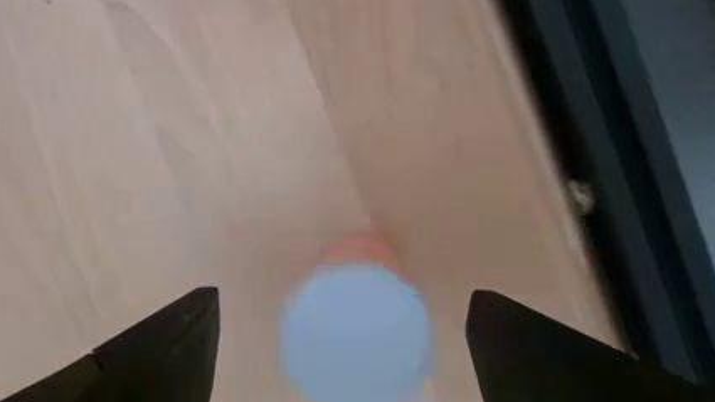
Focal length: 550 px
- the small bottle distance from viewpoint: 9 centimetres
